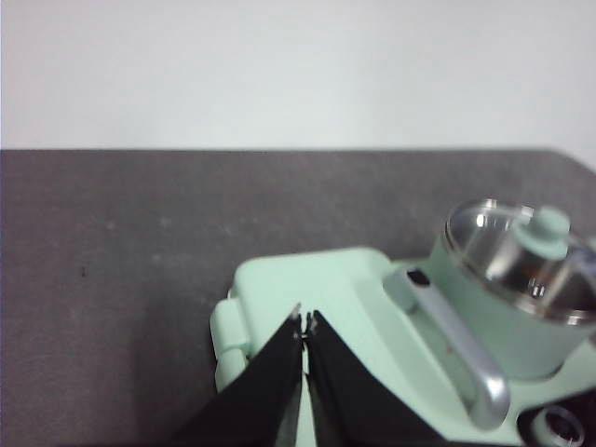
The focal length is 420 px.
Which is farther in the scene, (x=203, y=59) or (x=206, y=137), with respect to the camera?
(x=206, y=137)

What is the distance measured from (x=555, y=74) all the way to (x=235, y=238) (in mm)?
797

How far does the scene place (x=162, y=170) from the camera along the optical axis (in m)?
0.658

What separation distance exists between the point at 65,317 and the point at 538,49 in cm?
93.9

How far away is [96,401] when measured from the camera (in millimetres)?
358

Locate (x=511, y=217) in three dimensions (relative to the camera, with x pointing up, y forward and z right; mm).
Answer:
(7, 440, 214)

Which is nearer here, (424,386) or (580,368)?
(424,386)

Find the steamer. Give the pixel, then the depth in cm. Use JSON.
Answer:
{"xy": [508, 307], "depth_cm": 34.6}

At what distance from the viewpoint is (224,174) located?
2.237ft

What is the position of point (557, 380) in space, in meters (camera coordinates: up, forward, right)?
(-0.148, 0.400, 0.238)

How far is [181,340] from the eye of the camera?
1.379ft

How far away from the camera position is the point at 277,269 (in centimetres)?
39.6

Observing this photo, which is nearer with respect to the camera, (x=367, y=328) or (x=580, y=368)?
(x=367, y=328)

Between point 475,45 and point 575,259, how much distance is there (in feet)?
1.788

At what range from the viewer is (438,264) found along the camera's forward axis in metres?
0.404

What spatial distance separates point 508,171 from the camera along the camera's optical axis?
88.2 cm

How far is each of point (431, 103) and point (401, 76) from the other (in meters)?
0.103

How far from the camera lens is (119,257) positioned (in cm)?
49.4
